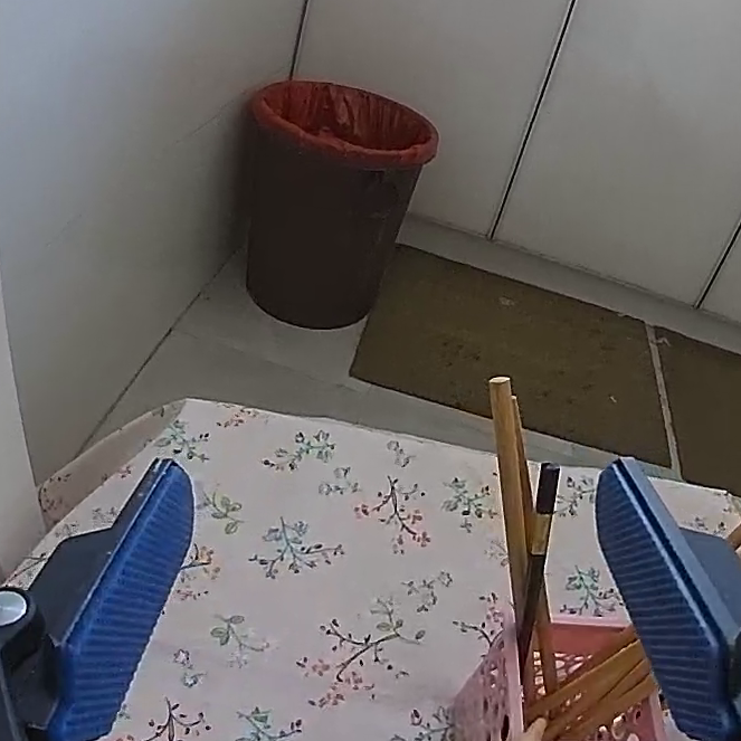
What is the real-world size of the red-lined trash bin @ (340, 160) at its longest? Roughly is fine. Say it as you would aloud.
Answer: Thirty-six centimetres.
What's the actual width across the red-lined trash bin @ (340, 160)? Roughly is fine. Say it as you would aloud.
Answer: Twenty-one centimetres.
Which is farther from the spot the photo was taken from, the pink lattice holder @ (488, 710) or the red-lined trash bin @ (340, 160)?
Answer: The red-lined trash bin.
